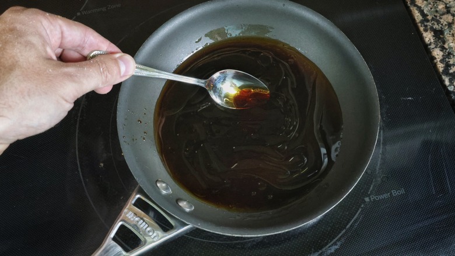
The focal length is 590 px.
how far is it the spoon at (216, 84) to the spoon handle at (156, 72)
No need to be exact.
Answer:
0.06 m
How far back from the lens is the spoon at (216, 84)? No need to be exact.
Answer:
0.48 m
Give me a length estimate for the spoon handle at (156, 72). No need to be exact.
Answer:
0.09 m
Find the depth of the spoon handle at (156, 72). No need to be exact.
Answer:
0.45 m
